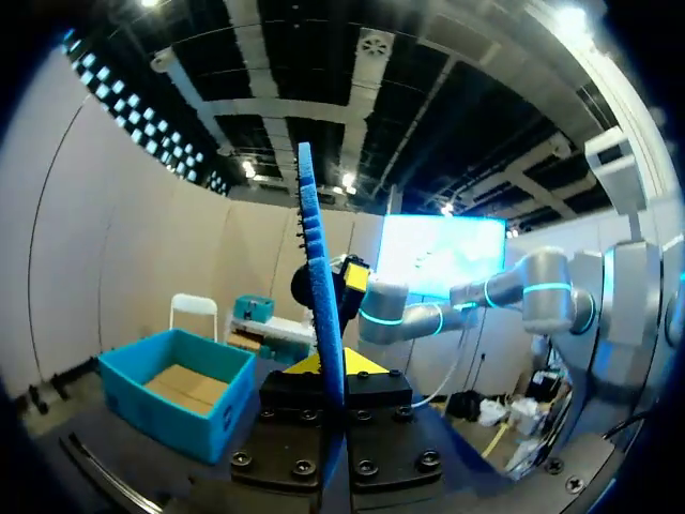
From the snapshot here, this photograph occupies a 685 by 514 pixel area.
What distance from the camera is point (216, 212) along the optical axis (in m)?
2.397

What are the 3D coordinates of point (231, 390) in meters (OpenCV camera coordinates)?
(-0.236, 0.278, 0.396)

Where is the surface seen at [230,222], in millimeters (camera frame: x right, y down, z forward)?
(-1311, -483, 2467)

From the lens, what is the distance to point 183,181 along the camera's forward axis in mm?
1920

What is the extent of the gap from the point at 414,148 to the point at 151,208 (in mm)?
5181

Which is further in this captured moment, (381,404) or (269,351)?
(269,351)

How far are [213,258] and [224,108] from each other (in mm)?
4157

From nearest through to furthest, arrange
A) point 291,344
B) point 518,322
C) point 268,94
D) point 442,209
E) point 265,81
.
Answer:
point 291,344, point 518,322, point 265,81, point 268,94, point 442,209

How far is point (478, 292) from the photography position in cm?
50.7

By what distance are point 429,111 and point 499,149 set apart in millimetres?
1907

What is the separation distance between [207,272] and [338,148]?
446.4 centimetres

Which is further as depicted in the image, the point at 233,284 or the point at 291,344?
the point at 233,284

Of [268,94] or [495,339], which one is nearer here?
[495,339]

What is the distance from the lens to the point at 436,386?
197.9 centimetres

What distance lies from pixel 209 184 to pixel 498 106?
7.918 m

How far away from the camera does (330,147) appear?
5.275 metres

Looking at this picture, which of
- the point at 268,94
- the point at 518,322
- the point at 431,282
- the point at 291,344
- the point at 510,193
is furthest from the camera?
the point at 510,193

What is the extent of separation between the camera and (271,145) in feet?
17.752

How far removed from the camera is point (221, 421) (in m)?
0.315

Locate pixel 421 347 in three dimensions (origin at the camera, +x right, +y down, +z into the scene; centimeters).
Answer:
(81.2, 85.0, 205.5)

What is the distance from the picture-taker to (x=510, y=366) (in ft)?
6.300

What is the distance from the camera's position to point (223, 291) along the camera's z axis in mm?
2342

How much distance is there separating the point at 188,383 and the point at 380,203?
681.7 cm
